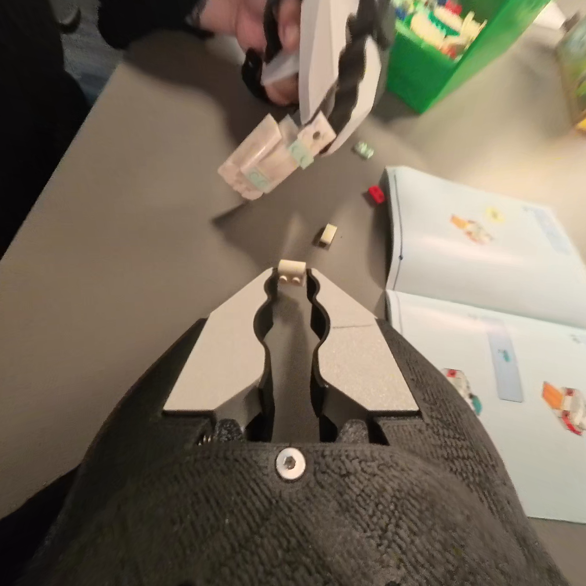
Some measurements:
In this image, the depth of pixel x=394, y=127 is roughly 249 millimeters.
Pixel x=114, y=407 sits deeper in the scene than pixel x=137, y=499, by 84 millimeters.
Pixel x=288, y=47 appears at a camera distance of 146 millimeters.
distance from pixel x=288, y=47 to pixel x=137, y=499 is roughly 211 millimeters
